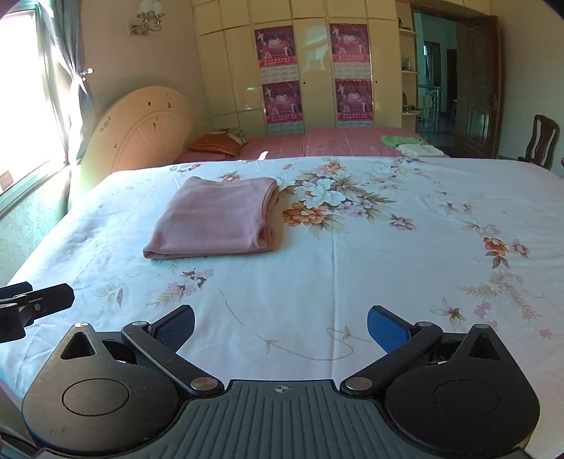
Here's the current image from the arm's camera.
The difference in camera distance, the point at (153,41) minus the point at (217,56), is -0.81 meters.
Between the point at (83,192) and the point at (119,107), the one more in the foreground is the point at (83,192).
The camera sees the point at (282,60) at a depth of 2.22 meters.
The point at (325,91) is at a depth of 2.39 meters.
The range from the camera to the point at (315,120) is 2.59 meters.
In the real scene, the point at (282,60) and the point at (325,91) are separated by 0.57 meters, point to point.
